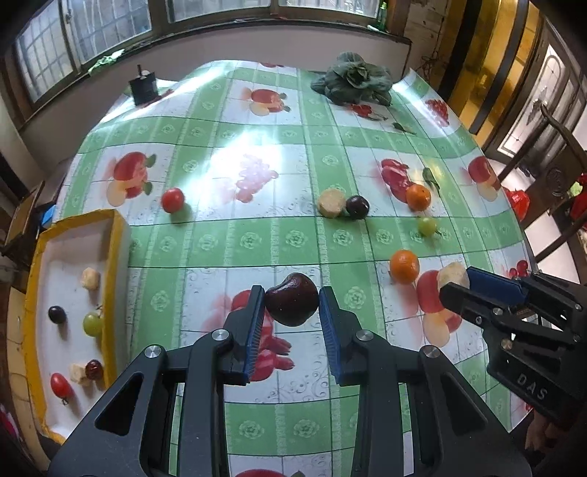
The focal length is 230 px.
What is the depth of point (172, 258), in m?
0.23
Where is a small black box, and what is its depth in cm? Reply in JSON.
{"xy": [144, 87], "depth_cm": 29.9}
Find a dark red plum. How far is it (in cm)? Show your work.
Position in the image: (292, 299)
Edge pixels: (271, 316), (315, 285)
Size in pixels = sqrt((315 - 271)**2 + (316 - 285)**2) = 54 px
True size ~ 2.8 cm
Distance = focal length * true size / size in pixels = 230 * 2.8 / 54 = 11.9 cm
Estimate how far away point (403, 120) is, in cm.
39.5
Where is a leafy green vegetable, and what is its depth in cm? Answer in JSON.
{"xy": [354, 78], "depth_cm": 36.7}
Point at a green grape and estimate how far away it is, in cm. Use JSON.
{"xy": [427, 225], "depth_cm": 24.2}
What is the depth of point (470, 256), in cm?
24.1
